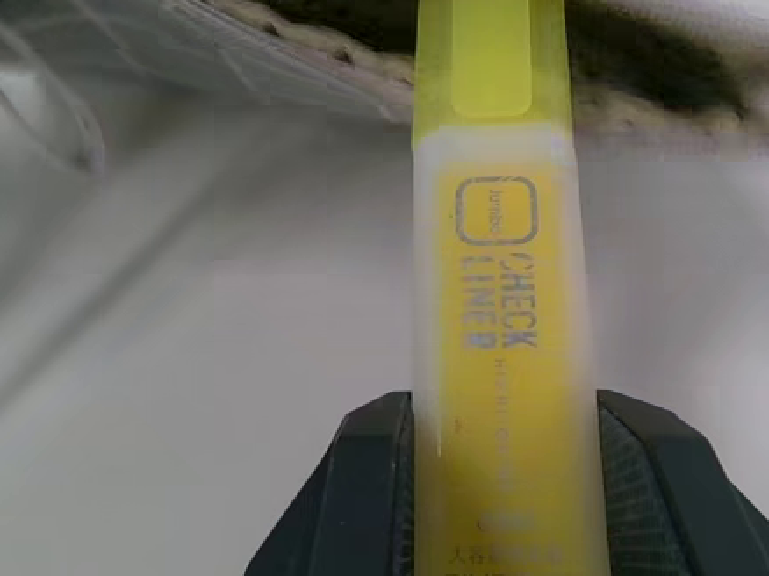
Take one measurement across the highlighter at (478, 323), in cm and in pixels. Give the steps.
Actual size ~ 2.2 cm
Endpoints: (417, 324), (586, 322)
Apparent size = sqrt((586 - 417)**2 + (324 - 322)**2) = 169 px
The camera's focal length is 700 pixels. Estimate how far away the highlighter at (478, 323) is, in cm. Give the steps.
Depth = focal length * actual size / apparent size = 700 * 2.2 / 169 = 9.1 cm
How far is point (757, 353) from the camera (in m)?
0.183
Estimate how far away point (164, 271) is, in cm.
18.9
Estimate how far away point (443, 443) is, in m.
0.087
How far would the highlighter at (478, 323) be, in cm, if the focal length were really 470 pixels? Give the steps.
Depth = focal length * actual size / apparent size = 470 * 2.2 / 169 = 6.1 cm
